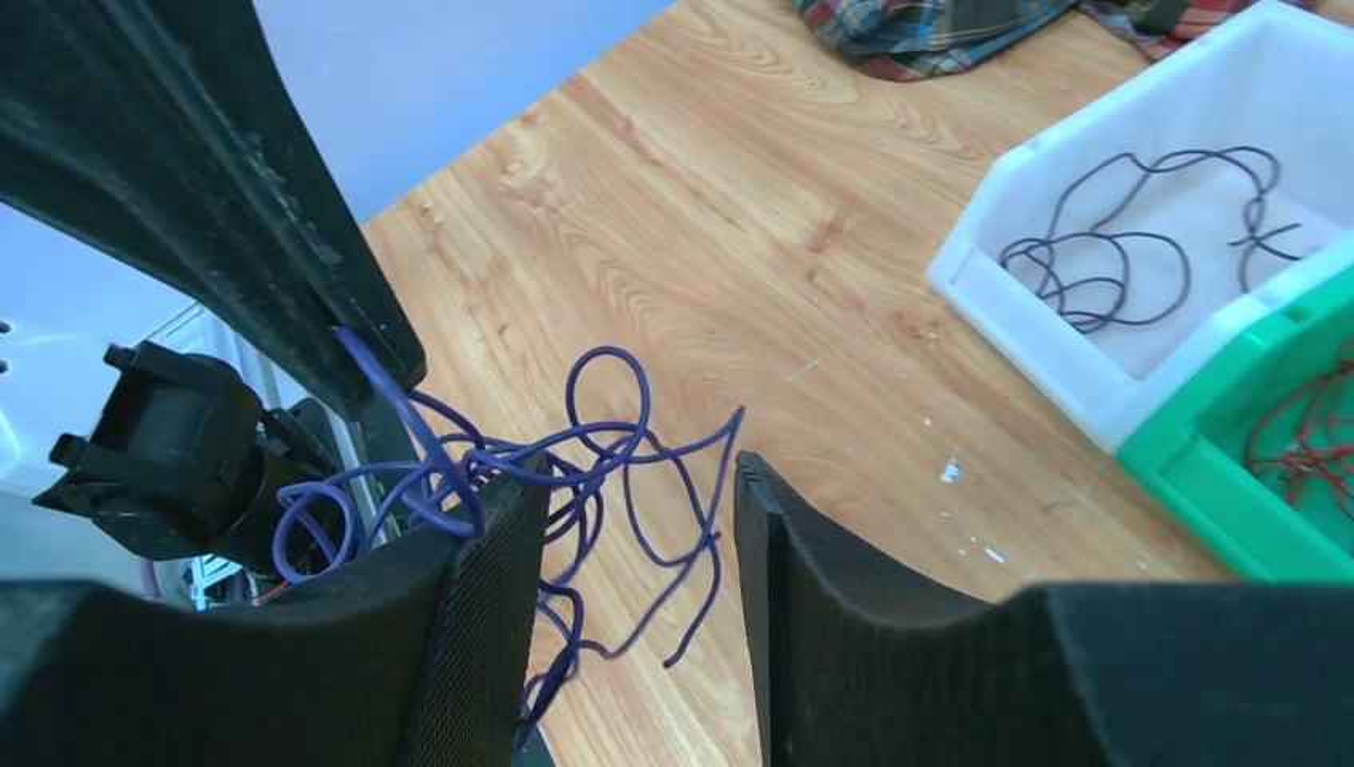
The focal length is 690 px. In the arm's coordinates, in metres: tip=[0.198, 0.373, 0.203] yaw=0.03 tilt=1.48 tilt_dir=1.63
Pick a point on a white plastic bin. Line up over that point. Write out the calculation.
White plastic bin: at (1252, 87)
Going straight down, the gripper lands at: (791, 665)
Gap right in the image ≈ 0.249 m
Gap up in the image ≈ 0.224 m
Image right, in the arm's axes = (cos(yaw), sin(yaw)) = (cos(0.03), sin(0.03)) = (1.000, 0.030)
Image up, in the arm's axes = (-sin(yaw), cos(yaw)) = (-0.030, 1.000)
Move = gap right × image right + gap up × image up = 0.249 × (1.000, 0.030) + 0.224 × (-0.030, 1.000) = (0.242, 0.231) m
Target = tip + move = (0.198, 0.373) + (0.242, 0.231) = (0.440, 0.604) m
Distance to move = √(0.242² + 0.231²) = 0.335 m
Lined up before the move (within 0.02 m)? 0.335 ≥ 0.02, so no
